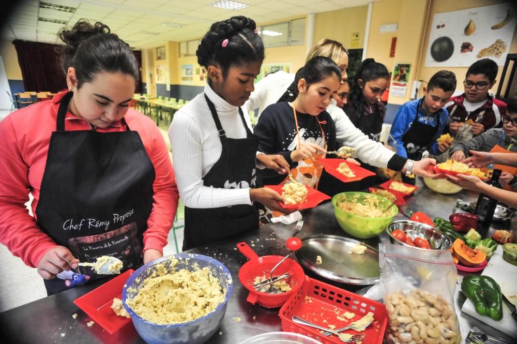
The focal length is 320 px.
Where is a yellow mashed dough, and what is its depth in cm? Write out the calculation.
Pixel: (178, 295)
Opposite edges: (128, 303), (221, 287)
Size in the image = √((221 − 128)² + (303 − 287)²) = 94 px
Actual size ≈ 25.7 cm
Distance from the camera = focal length × actual size / size in the image = 320 × 25.7 / 94 = 87.5 cm
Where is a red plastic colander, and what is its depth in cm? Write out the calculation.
Pixel: (265, 269)
Opposite edges: (237, 247), (296, 291)
Size in the image = √((296 − 237)² + (291 − 247)²) = 74 px
Actual size ≈ 23.2 cm
Distance from the camera = focal length × actual size / size in the image = 320 × 23.2 / 74 = 100.3 cm
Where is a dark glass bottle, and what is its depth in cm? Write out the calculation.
Pixel: (488, 202)
Opposite edges: (482, 224), (497, 169)
Size in the image = √((497 − 482)² + (224 − 169)²) = 57 px
Actual size ≈ 26.2 cm
Distance from the camera = focal length × actual size / size in the image = 320 × 26.2 / 57 = 147.1 cm
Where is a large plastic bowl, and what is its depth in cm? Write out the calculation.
Pixel: (361, 221)
Opposite edges: (334, 210), (391, 222)
Size in the image = √((391 − 334)² + (222 − 210)²) = 58 px
Actual size ≈ 23.1 cm
Distance from the camera = focal length × actual size / size in the image = 320 × 23.1 / 58 = 127.4 cm
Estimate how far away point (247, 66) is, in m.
1.116
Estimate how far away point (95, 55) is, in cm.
97.5
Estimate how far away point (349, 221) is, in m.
1.283
